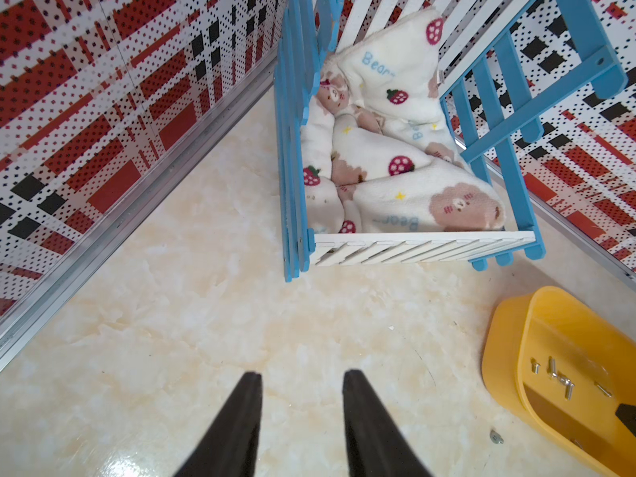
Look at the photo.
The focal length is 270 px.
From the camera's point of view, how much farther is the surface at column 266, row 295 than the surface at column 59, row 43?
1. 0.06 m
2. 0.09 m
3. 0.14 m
3
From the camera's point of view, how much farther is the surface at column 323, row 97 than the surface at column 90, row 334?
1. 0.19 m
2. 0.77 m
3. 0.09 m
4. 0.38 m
3
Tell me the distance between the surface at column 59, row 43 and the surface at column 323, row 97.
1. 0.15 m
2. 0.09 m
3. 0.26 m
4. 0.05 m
3
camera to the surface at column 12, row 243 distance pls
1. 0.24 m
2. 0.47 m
1
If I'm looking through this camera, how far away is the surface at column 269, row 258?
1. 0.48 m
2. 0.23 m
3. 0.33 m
3
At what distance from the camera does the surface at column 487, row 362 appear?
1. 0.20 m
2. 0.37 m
2
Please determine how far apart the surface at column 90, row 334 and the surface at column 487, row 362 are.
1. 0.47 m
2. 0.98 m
1
